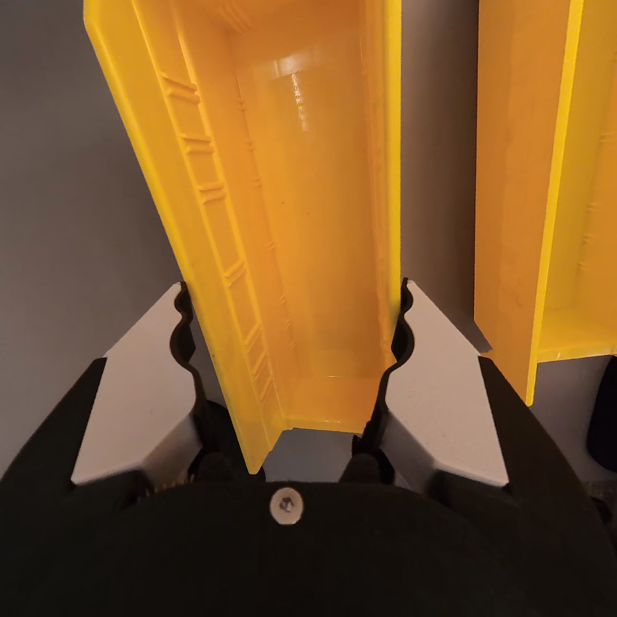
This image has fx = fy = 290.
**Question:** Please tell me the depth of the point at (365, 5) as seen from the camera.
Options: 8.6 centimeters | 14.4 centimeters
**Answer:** 14.4 centimeters

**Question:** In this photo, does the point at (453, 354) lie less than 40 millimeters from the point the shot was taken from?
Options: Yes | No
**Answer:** No

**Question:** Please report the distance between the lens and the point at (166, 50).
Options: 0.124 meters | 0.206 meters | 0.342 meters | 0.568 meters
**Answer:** 0.124 meters

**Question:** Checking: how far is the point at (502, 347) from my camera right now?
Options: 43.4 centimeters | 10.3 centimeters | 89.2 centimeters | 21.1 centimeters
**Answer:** 21.1 centimeters

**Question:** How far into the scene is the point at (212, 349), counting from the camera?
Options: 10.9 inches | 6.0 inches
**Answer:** 6.0 inches

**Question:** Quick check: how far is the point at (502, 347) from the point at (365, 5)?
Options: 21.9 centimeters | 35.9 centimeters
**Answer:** 21.9 centimeters

